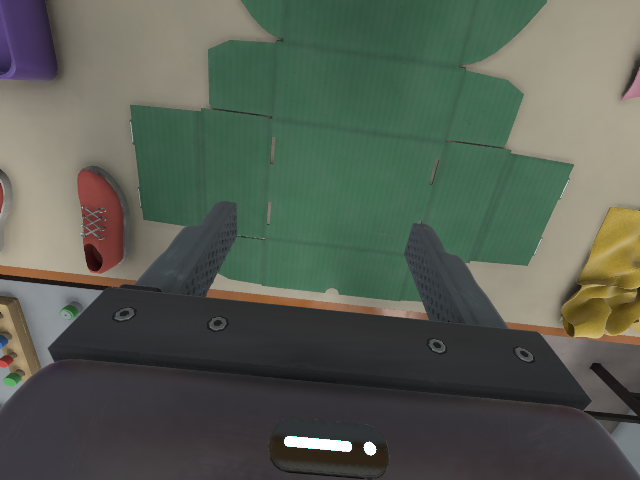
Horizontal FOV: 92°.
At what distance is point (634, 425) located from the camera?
5.417ft

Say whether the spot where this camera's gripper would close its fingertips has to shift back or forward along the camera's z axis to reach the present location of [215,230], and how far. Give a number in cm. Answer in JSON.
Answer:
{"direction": "back", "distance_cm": 3.3}

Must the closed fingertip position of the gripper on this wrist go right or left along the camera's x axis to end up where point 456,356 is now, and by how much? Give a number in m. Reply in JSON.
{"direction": "right", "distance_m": 0.029}

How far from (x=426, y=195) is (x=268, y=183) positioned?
21.5cm

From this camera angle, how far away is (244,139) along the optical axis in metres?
0.393

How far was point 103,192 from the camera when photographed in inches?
15.89

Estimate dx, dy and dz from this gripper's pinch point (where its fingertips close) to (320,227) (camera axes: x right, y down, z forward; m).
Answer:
(-0.001, -0.012, 0.278)

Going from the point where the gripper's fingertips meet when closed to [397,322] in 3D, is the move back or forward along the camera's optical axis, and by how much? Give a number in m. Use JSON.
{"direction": "back", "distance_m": 0.087}

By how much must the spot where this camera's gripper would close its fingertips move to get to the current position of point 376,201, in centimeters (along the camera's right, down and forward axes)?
(7.6, -4.7, 26.1)

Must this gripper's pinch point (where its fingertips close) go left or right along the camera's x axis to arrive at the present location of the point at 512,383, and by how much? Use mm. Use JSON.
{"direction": "right", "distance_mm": 39}

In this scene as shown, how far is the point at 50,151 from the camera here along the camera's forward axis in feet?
1.330

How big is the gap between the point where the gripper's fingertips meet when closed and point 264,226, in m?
0.290

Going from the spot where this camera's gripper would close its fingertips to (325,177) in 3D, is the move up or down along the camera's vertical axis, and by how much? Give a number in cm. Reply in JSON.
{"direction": "up", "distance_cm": 7.8}

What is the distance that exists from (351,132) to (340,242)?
153 millimetres

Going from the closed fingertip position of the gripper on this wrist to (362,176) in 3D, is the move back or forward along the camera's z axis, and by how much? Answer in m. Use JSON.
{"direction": "forward", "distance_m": 0.247}

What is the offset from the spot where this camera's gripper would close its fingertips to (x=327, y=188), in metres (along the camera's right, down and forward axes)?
(0.008, -0.064, 0.254)

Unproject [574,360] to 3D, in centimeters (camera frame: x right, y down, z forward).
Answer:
(127.1, 60.2, 154.0)

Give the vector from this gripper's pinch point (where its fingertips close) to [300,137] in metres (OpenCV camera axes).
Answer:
(-0.027, -0.124, 0.227)

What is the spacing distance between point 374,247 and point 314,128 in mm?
187

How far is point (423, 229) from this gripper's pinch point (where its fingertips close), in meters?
0.051
